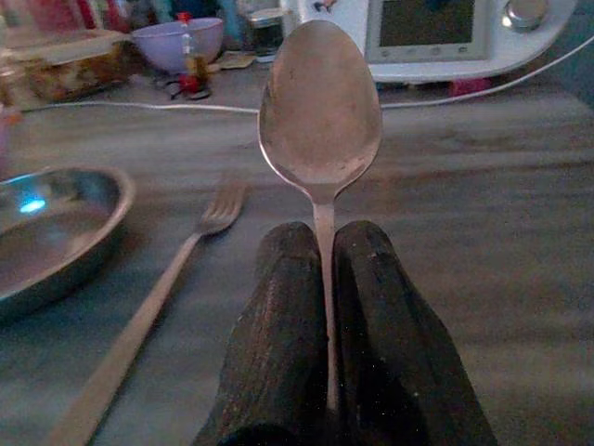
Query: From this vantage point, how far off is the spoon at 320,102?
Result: The z-distance from the camera to the spoon at 320,102 is 13.4 centimetres.
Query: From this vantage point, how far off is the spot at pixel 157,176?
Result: The z-distance from the camera to the spot at pixel 157,176 is 30.1 centimetres.
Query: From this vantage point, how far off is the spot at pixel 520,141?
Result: The z-distance from the camera to the spot at pixel 520,141 is 28.2 centimetres.
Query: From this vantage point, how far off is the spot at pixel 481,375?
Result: The z-distance from the camera to the spot at pixel 481,375 is 13.5 centimetres.
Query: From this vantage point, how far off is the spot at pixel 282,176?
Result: The z-distance from the camera to the spot at pixel 282,176 is 12.6 centimetres.
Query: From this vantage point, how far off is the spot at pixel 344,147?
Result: The z-distance from the camera to the spot at pixel 344,147 is 13.4 centimetres.
